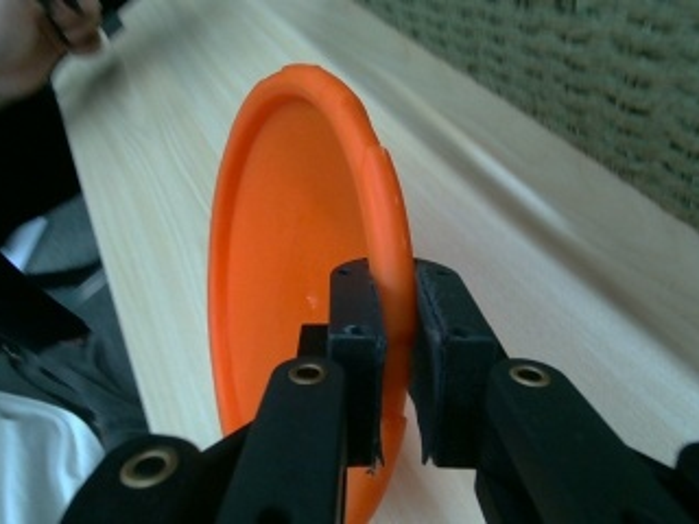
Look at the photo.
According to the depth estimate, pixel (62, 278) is one hundred forty-three centimetres from the camera.
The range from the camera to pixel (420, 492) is eighteen centimetres.
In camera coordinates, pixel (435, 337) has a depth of eight centimetres.
